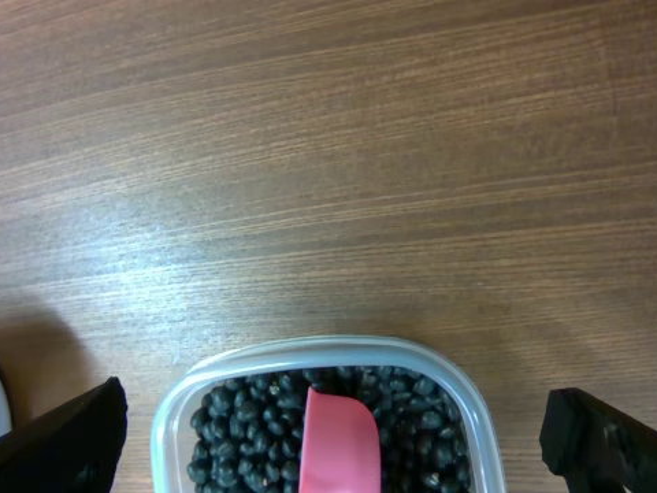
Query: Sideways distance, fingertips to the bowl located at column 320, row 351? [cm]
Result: left: 1.0 cm
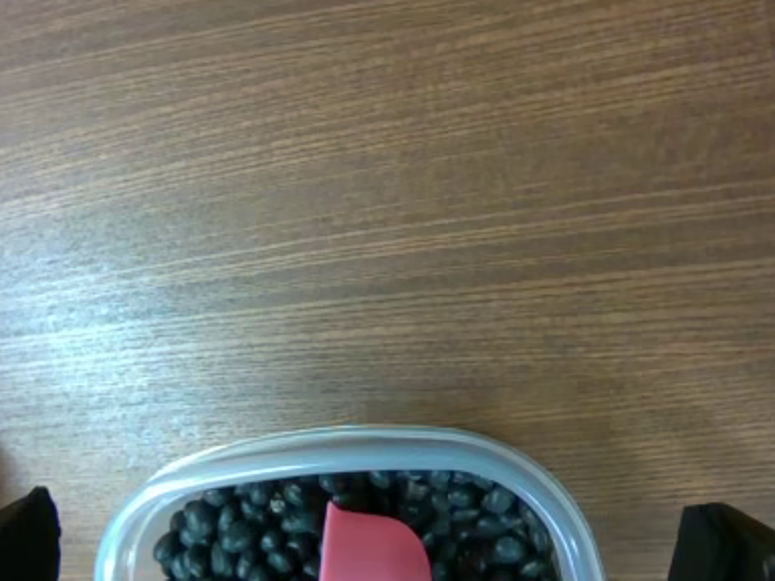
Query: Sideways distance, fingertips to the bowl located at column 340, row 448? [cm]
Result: left: 1.2 cm
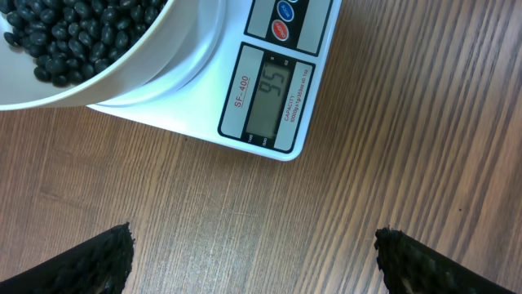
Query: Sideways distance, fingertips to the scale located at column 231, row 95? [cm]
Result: left: 2.1 cm
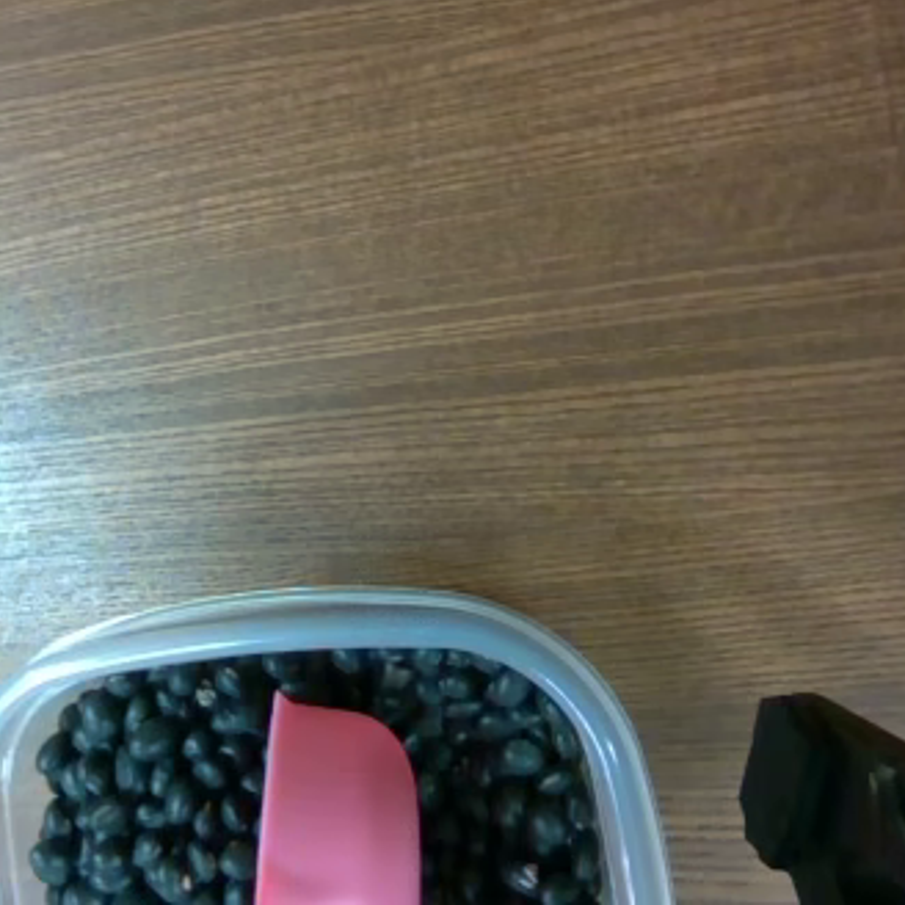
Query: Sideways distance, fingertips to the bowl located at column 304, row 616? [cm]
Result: left: 0.9 cm
